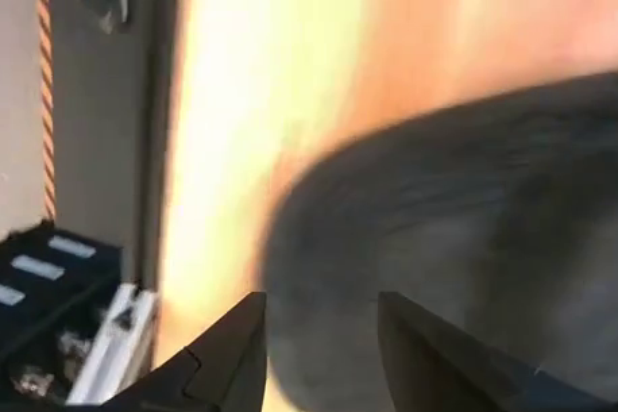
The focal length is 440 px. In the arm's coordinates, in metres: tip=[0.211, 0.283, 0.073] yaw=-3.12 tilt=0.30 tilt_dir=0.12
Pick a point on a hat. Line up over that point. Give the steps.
Hat: at (508, 230)
Spot straight below the gripper: (371, 222)
Offset right in the picture ≈ 0.050 m
Offset up in the picture ≈ 0.001 m
Picture right, in the arm's axes = (cos(yaw), sin(yaw)) = (cos(-3.12), sin(-3.12)) = (-1.000, -0.022)
Picture up, in the arm's axes = (-sin(yaw), cos(yaw)) = (0.022, -1.000)
Move = offset right × picture right + offset up × picture up = 0.050 × (-1.000, -0.022) + 0.001 × (0.022, -1.000) = (-0.050, -0.002) m
New position = tip + move = (0.211, 0.283) + (-0.050, -0.002) = (0.161, 0.281) m
Distance to move = √((-0.050)² + (-0.002)²) = 0.050 m
Lined up before moving (within 0.02 m)? 0.050 ≥ 0.02, so no
